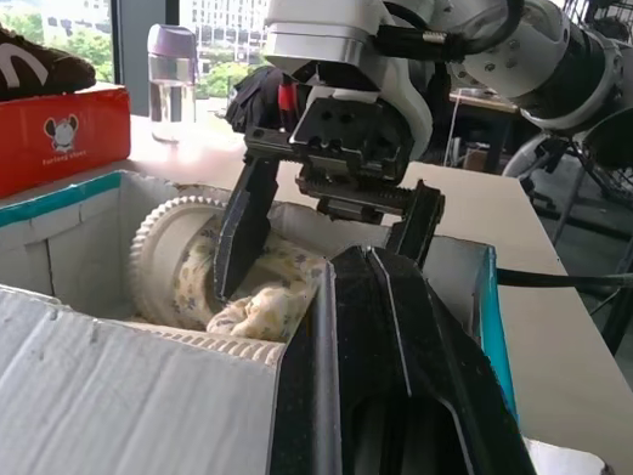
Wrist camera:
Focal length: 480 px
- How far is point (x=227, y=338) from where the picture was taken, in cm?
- 13.1 cm.
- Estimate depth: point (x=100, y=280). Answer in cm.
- 27.6 cm.
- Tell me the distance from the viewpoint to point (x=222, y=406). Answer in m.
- 0.090 m.
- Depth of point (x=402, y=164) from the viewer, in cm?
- 20.6 cm.
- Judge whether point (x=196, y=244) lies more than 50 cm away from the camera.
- Nope.
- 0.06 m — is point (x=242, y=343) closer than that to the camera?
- Nope.
